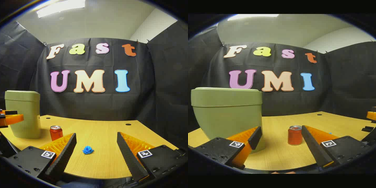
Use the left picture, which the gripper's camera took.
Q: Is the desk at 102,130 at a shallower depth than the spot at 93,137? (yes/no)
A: No.
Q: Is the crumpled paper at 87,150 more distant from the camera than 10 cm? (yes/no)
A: Yes.
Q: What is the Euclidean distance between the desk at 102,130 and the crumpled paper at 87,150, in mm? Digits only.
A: 296
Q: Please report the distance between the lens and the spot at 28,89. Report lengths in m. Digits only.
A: 1.077
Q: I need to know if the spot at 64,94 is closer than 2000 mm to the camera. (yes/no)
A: Yes.
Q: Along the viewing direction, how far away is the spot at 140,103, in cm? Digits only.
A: 81.1
